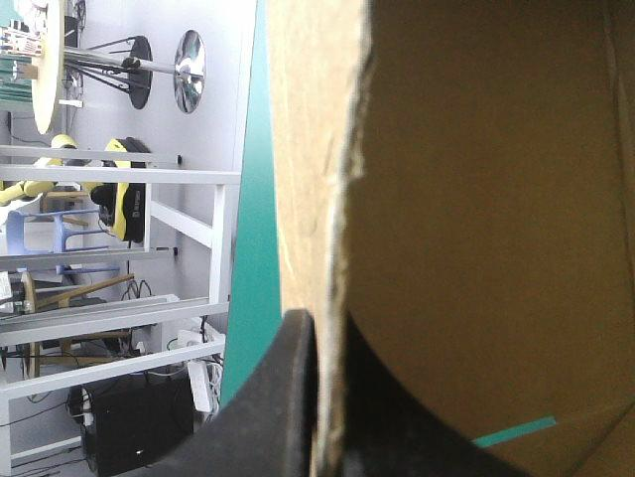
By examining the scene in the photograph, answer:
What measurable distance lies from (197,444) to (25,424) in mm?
3418

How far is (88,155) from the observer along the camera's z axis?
10.053 feet

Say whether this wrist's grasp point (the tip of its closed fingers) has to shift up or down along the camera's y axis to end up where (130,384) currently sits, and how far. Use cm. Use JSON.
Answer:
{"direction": "down", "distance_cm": 79.4}

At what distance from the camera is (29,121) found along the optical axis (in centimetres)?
497.1

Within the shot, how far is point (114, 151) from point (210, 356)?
155.9 centimetres

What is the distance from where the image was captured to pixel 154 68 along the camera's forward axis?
3035mm

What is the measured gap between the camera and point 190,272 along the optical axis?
2.85m

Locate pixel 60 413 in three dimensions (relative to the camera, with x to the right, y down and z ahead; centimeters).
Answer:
(-149.0, 117.6, 291.7)

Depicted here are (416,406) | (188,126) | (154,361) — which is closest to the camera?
(416,406)

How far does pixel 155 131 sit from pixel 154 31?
2.155 feet

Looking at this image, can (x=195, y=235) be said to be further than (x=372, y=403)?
Yes

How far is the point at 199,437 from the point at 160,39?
136.55 inches

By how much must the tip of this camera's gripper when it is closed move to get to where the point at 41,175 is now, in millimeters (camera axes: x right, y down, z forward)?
(-927, -163, 1565)

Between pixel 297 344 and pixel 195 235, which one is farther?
pixel 195 235

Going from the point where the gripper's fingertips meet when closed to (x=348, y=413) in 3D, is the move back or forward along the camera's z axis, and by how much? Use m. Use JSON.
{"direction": "back", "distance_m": 0.047}

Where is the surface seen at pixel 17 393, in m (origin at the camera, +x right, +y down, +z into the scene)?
(-1.037, 0.627, 1.737)

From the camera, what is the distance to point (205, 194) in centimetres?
264.9

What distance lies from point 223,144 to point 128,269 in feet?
5.38

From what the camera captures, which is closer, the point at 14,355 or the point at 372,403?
the point at 372,403

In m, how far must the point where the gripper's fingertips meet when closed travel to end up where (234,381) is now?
0.50

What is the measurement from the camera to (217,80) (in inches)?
100.91

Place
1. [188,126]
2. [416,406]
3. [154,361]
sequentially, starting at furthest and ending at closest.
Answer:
[188,126], [154,361], [416,406]

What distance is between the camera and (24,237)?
3496mm

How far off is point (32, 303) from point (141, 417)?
1.30 metres

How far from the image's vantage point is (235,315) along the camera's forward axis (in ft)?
1.88

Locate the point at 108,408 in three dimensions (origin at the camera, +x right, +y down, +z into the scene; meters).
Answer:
(-0.957, 0.911, 2.316)

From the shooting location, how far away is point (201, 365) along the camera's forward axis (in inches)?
91.80
